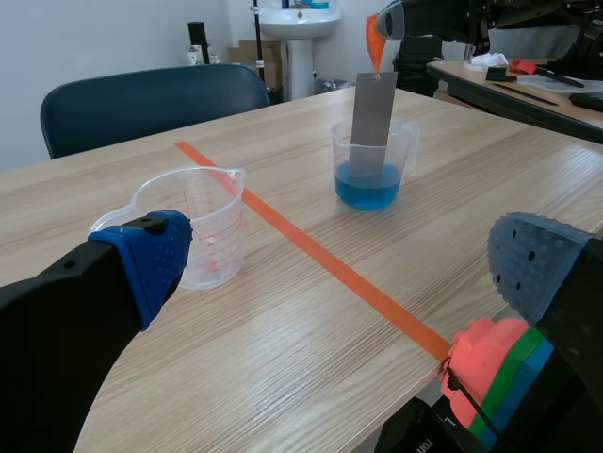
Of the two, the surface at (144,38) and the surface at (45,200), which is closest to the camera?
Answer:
The surface at (45,200)
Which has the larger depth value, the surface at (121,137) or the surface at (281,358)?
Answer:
The surface at (121,137)
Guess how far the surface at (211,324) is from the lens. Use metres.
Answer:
0.307 meters
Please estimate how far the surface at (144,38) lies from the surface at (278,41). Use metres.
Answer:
0.901 meters
